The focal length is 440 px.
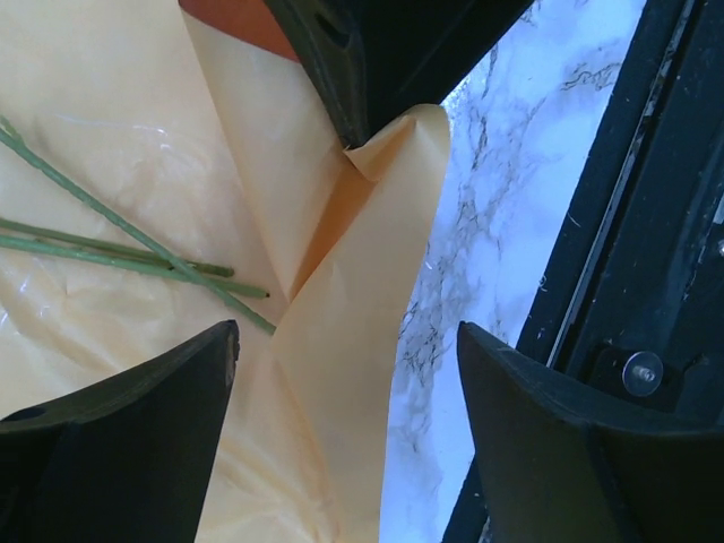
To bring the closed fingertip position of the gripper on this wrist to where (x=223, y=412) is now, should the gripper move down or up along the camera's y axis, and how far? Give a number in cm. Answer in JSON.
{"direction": "down", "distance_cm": 2.2}

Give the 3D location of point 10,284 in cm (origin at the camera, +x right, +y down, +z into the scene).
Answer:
(-17.7, 0.4, 21.9)

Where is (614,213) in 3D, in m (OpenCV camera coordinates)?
(0.158, -0.040, 0.278)

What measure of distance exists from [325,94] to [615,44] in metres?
0.229

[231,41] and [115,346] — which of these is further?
[115,346]

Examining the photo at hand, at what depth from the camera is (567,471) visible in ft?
0.230

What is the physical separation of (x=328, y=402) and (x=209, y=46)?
0.430 feet

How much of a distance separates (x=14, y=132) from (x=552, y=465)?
265 mm

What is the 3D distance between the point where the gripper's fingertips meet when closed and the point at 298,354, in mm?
31

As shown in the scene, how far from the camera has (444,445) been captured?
27.2 centimetres

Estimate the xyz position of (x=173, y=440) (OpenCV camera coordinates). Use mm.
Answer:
(-43, 37, 100)

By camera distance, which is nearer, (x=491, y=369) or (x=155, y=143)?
(x=491, y=369)

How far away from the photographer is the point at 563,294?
277 mm

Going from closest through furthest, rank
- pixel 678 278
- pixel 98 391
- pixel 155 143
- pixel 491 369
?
pixel 98 391 < pixel 491 369 < pixel 155 143 < pixel 678 278

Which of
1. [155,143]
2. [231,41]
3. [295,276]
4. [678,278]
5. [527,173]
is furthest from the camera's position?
[678,278]

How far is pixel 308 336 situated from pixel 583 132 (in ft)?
0.701

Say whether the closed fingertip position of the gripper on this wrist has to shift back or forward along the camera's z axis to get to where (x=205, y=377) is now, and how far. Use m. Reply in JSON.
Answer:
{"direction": "back", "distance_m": 0.030}

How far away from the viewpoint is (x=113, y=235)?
8.87 inches

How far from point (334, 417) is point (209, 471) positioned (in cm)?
6.0

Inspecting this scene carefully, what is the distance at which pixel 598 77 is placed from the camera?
26.4cm

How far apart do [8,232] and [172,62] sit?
11.7 centimetres

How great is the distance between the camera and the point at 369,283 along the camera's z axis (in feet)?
0.482

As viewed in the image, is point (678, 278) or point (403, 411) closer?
point (403, 411)

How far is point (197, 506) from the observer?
0.115 meters

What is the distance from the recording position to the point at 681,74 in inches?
10.84

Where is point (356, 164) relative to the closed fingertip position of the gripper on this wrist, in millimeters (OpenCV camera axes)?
(4, -57, 1)

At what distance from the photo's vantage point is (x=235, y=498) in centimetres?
25.1
